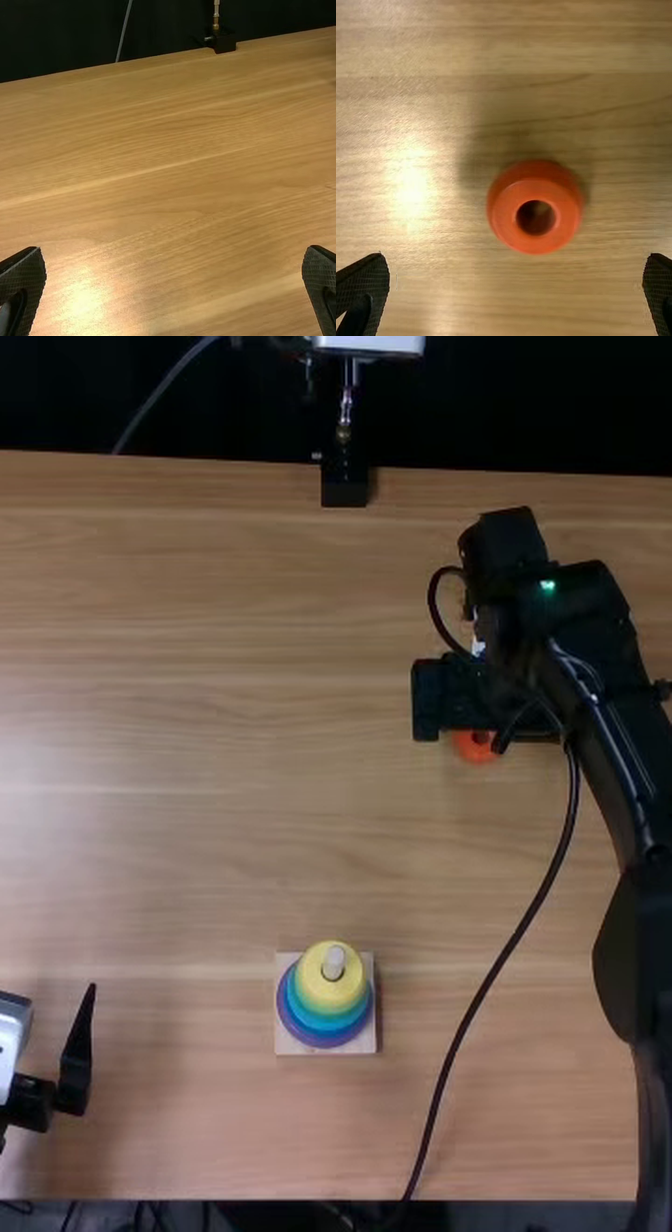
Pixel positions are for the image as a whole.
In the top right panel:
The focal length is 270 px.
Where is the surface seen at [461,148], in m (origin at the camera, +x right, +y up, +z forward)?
(-0.019, 0.009, 0.127)

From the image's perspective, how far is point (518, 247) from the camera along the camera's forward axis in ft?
0.392

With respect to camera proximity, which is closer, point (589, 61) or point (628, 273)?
point (589, 61)

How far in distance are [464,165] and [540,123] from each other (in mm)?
40

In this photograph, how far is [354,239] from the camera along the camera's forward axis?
0.484 feet

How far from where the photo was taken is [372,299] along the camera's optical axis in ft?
0.286

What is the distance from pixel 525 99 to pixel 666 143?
0.218ft

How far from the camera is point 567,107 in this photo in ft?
0.385

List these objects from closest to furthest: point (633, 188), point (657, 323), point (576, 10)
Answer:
1. point (657, 323)
2. point (576, 10)
3. point (633, 188)

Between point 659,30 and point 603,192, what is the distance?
7.2cm

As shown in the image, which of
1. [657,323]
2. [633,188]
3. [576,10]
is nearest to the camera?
[657,323]

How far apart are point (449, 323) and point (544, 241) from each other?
0.301 ft

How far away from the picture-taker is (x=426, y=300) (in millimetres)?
158

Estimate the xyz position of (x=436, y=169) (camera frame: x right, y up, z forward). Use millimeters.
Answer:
(-32, 0, 131)

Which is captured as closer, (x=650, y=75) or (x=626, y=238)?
(x=650, y=75)

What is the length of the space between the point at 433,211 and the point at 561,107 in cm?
8.0

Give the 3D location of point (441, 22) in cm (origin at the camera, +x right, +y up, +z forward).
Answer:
(-2.5, 5.9, 11.0)

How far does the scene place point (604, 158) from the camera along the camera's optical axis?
124mm

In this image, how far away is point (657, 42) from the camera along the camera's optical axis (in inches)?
4.20

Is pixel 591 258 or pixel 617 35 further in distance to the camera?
pixel 591 258

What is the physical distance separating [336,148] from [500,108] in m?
0.080

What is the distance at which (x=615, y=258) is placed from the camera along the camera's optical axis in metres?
0.141

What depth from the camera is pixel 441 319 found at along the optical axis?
0.534 feet
